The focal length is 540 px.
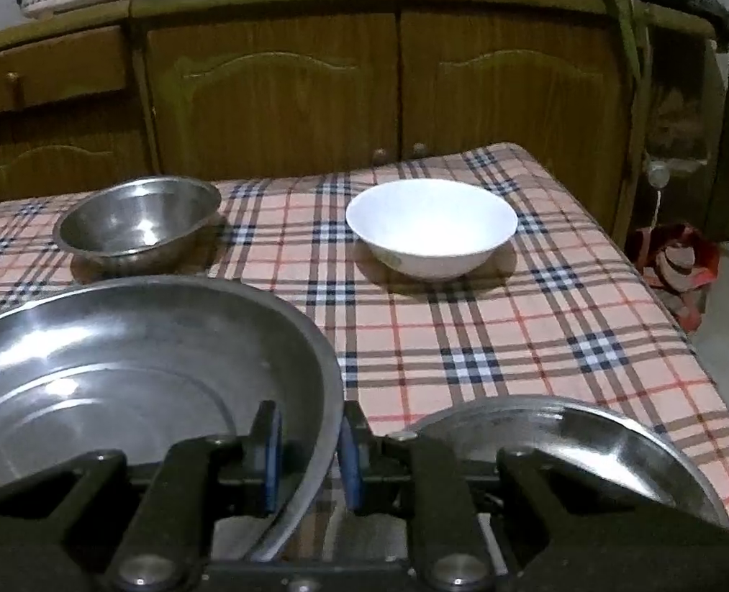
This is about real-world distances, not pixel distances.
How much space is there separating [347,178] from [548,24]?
1.242ft

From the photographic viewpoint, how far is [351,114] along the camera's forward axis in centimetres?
74.2

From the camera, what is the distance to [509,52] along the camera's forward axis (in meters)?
0.69

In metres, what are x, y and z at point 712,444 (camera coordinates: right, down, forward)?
(0.228, 0.095, 0.284)

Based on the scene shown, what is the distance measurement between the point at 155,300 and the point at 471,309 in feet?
0.92

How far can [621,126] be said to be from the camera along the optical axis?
0.74 m

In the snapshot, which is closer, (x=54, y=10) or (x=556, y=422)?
(x=556, y=422)

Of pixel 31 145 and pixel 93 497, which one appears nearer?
pixel 93 497

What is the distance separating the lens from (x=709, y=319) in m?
1.13

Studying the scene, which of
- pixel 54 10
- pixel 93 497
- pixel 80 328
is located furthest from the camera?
pixel 54 10

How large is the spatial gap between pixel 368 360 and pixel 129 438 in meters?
0.22

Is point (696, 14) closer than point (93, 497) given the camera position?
No

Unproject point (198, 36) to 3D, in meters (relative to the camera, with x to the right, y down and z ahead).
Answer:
(-0.227, -0.371, 0.672)

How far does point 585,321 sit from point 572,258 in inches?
3.87

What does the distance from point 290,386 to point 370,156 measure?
2.129ft

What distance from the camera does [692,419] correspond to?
304mm

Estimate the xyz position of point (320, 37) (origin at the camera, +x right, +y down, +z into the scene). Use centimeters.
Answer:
(-5.4, -35.7, 68.1)

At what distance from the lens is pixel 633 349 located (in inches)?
14.47

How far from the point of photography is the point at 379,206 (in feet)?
1.65

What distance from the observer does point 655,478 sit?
259 mm

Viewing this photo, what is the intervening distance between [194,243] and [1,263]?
0.787 ft

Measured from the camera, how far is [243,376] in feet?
0.61

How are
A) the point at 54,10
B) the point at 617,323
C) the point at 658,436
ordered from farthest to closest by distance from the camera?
1. the point at 54,10
2. the point at 617,323
3. the point at 658,436
